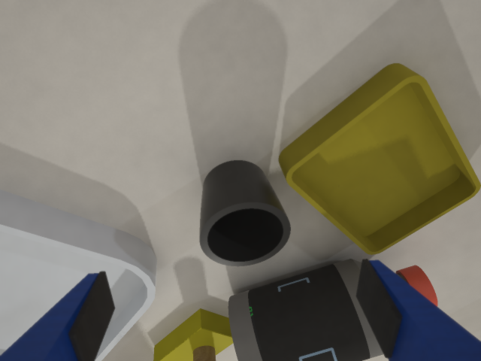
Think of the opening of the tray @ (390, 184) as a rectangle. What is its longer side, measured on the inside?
around 10.1 centimetres
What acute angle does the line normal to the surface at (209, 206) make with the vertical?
around 85 degrees
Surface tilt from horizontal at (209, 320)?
around 90 degrees
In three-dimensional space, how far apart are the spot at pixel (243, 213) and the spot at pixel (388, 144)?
around 9.2 centimetres
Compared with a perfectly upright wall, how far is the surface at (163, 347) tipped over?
around 0 degrees
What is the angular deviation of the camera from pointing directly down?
around 39 degrees
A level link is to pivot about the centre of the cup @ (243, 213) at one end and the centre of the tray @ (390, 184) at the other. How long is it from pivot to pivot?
around 8.7 centimetres
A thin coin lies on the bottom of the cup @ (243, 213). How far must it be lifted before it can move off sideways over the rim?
around 3.5 centimetres
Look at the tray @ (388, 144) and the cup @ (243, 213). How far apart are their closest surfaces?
around 0.8 centimetres
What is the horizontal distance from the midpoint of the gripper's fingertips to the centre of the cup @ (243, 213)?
around 3.5 centimetres
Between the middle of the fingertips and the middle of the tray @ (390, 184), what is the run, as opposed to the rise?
around 10.2 centimetres
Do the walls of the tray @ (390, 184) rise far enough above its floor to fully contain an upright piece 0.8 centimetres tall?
yes
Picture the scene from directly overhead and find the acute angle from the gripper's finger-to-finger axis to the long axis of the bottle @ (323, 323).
around 16 degrees
